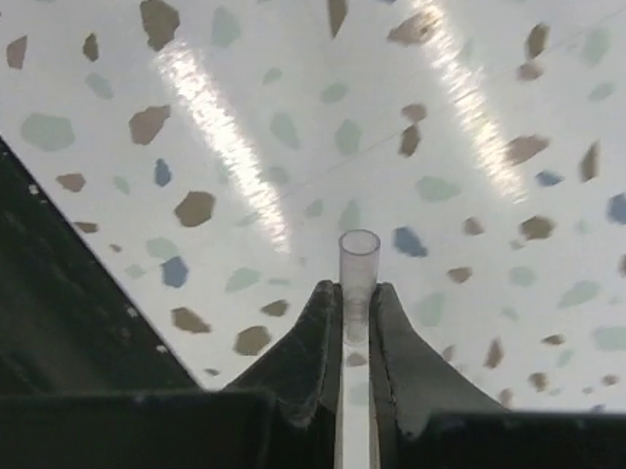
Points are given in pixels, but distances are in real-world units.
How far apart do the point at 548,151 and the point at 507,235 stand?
1.70 inches

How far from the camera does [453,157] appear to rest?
249 mm

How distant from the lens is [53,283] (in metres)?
0.265

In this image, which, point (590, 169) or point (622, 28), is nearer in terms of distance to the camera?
point (622, 28)

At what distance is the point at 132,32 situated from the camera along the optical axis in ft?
0.751

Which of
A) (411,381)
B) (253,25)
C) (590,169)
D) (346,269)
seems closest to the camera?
(411,381)

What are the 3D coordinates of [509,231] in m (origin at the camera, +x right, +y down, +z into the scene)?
(0.092, -0.001, 0.262)

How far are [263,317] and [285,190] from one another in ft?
0.210

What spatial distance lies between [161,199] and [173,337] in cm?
6.9

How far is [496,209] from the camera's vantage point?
25.8 cm

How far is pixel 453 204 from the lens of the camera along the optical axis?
25.7 centimetres

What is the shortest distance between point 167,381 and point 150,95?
13.7cm

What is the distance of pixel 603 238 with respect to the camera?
0.264 meters

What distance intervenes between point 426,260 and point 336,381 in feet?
0.611

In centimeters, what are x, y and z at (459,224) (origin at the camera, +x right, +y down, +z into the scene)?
(6.8, -0.5, 26.0)

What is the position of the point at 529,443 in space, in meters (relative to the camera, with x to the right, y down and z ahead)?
(0.012, 0.012, 0.032)

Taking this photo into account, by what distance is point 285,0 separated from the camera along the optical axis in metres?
0.225

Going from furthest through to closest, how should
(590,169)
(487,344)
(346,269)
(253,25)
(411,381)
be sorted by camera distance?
1. (487,344)
2. (590,169)
3. (253,25)
4. (346,269)
5. (411,381)

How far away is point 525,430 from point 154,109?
0.756 ft

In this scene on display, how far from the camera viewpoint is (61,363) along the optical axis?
0.279 meters

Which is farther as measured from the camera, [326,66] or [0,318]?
[0,318]

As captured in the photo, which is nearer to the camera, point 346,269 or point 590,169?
point 346,269

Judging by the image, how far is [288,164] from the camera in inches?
9.82
